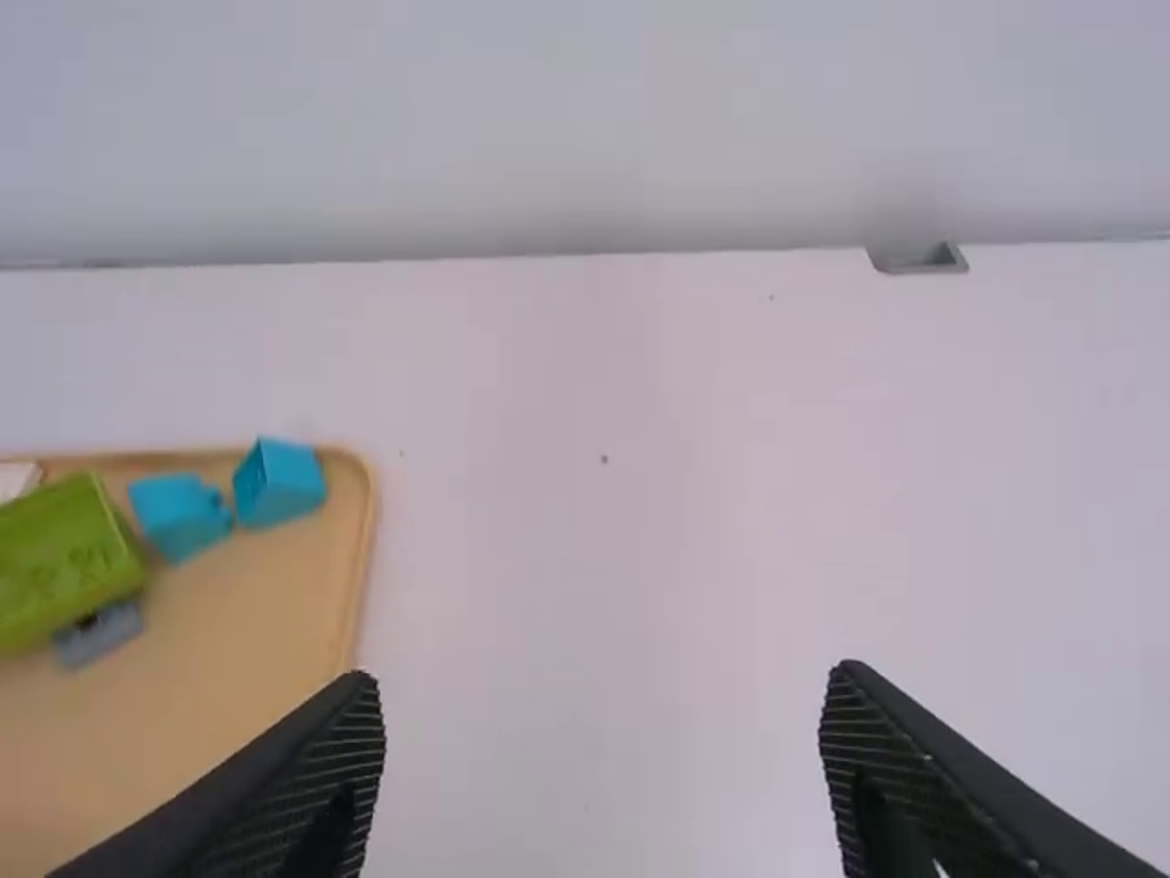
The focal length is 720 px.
<question>The block seen at (278, 483): how wide?
A. 11 millimetres B. 43 millimetres C. 21 millimetres</question>
<answer>B.</answer>
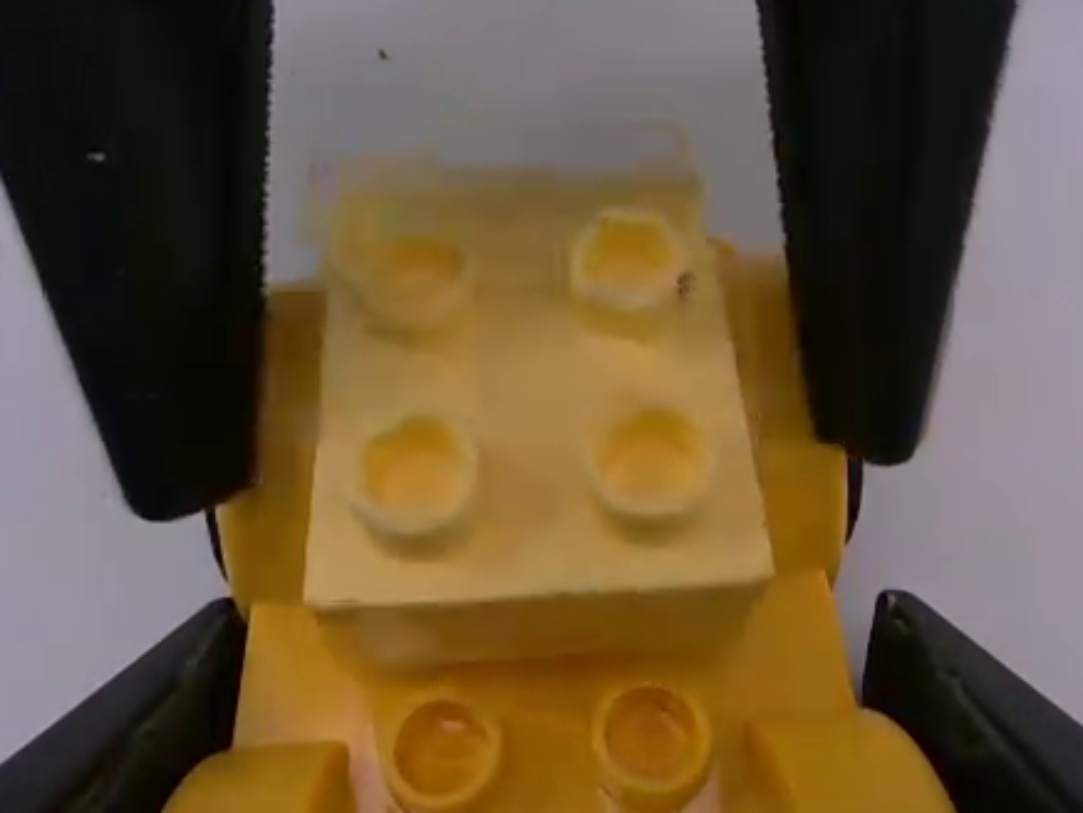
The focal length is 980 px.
<question>The yellow block seen at (610, 521): how wide?
A. 33 millimetres B. 57 millimetres</question>
<answer>A.</answer>
